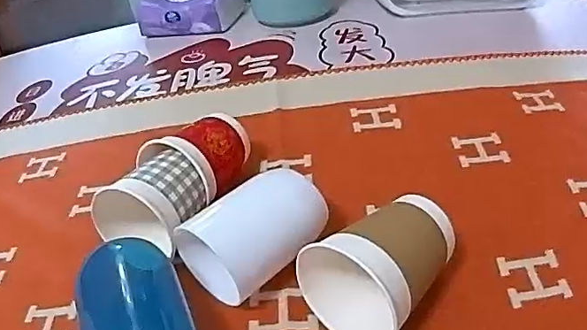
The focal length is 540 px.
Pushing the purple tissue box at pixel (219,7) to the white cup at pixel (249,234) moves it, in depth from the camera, closer
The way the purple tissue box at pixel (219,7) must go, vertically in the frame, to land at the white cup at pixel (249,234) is down.
